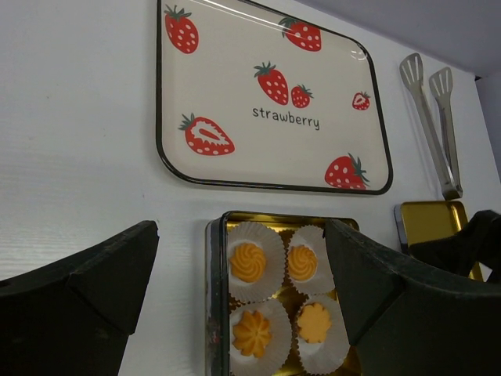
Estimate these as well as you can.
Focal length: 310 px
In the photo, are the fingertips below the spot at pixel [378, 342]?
no
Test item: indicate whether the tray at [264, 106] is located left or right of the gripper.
right
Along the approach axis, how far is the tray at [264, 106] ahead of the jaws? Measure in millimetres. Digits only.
259
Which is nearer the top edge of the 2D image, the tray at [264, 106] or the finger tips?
the tray at [264, 106]
